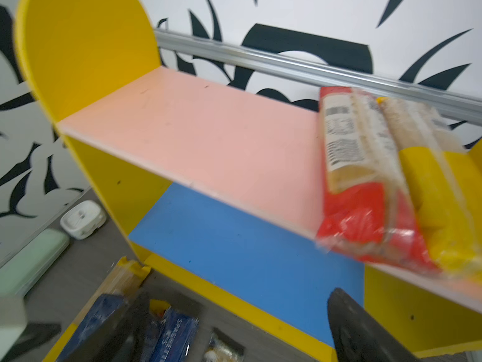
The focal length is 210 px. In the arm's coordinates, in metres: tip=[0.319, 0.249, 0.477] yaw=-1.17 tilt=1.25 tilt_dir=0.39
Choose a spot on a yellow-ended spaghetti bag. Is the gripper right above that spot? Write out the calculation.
Yellow-ended spaghetti bag: pixel (474, 235)
Going straight down, the gripper lands at: (236, 330)
Offset right in the picture ~ 0.176 m
Offset up in the picture ~ 0.049 m
Picture right, in the arm's axes = (cos(yaw), sin(yaw)) = (cos(-1.17), sin(-1.17)) = (0.390, -0.921)
Picture up, in the arm's axes = (-sin(yaw), cos(yaw)) = (0.921, 0.390)
Move = offset right * picture right + offset up * picture up = 0.176 * (0.390, -0.921) + 0.049 * (0.921, 0.390) = (0.114, -0.143) m
New position = tip + move = (0.319, 0.249) + (0.114, -0.143) = (0.433, 0.106) m
Distance to move = sqrt(0.114**2 + (-0.143)**2) = 0.183 m
Lined up (within 0.02 m)? 0.183 >= 0.02, so no
